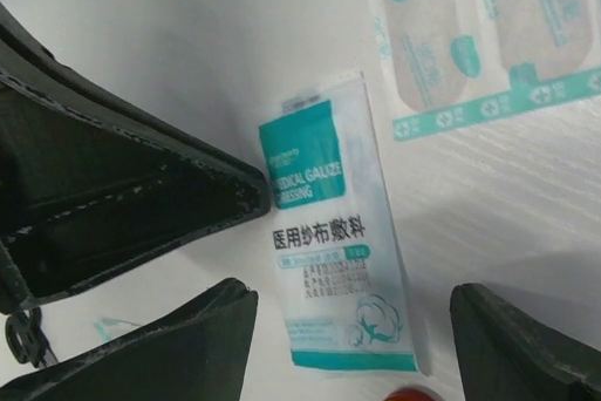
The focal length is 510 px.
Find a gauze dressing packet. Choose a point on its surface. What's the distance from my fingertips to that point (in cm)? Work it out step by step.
Where the fingertips would meet: at (353, 292), depth ≈ 14.9 cm
Gauze dressing packet: at (335, 262), depth ≈ 17.8 cm
Forward = object depth − fingertip depth = 17.8 − 14.9 = 2.9 cm
Right of the fingertips ≈ -0.7 cm
Down from the fingertips ≈ -0.7 cm
Total distance = √(forward² + right² + down²) = √(2.9² + (-0.7)² + (-0.7)²) = 3.1 cm
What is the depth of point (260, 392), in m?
0.215
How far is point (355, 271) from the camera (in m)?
0.174
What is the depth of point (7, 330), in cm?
35.8
